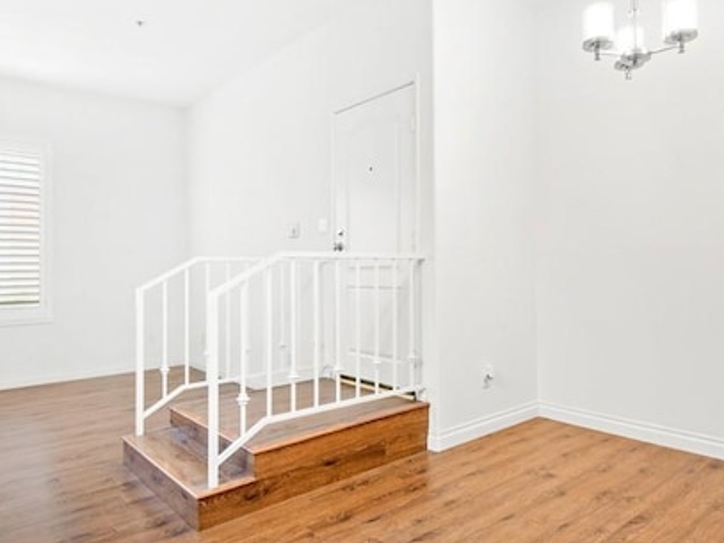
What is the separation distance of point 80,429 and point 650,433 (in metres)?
3.62

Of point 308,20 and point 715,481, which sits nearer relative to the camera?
point 715,481

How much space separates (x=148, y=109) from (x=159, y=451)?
419 centimetres

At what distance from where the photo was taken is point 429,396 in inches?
123

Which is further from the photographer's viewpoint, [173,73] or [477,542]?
[173,73]

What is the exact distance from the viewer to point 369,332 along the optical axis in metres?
3.73

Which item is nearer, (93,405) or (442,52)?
(442,52)

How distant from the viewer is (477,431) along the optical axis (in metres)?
3.23

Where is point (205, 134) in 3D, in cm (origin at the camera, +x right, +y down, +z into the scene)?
(-158, -142, 578)

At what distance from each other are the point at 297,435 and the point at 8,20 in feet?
11.8

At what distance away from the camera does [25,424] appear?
4.00 m

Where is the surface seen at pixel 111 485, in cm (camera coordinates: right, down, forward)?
(-119, 103, 280)

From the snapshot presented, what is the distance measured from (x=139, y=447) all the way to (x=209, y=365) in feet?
2.99

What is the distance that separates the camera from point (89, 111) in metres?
5.62

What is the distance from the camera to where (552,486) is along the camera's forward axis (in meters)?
2.46

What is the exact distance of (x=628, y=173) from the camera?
305 cm

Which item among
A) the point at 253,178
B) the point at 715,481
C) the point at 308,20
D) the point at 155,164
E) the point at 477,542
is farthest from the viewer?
the point at 155,164

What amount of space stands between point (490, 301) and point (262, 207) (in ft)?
7.89

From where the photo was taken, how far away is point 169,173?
6064mm

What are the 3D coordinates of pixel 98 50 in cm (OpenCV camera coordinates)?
(-206, -177, 457)

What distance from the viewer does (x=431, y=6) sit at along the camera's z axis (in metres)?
3.08

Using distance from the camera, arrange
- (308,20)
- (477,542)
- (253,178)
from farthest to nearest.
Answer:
(253,178) → (308,20) → (477,542)

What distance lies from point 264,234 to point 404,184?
6.17ft
